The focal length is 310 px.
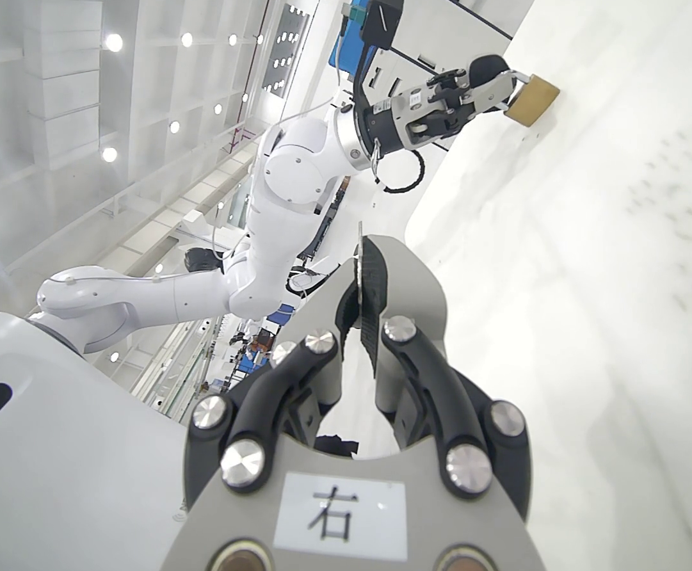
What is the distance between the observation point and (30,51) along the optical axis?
2.212 metres

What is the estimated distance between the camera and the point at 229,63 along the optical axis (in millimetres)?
4798

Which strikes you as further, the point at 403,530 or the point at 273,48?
the point at 273,48

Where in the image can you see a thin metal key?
(360, 248)

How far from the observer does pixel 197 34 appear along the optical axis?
3866 mm

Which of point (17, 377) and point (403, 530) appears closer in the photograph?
point (403, 530)

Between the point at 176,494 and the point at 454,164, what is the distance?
580 millimetres

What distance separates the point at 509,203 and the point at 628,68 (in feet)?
0.450

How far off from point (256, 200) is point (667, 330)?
15.73 inches

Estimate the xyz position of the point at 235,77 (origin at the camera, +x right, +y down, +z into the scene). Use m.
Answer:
(-1.990, -3.789, 5.148)

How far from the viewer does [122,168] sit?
3.847 meters

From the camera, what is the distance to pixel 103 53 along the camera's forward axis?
2.886m

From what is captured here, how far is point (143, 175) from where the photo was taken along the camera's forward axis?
13.806 feet

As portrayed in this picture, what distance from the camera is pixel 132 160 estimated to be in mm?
3899

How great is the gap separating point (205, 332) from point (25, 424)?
5449mm

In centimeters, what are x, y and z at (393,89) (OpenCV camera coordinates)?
(31.3, -124.0, 183.1)

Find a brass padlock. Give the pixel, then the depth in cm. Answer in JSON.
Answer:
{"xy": [534, 99], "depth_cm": 28.4}

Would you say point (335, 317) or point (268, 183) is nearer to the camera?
point (335, 317)

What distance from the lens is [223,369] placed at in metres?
5.161
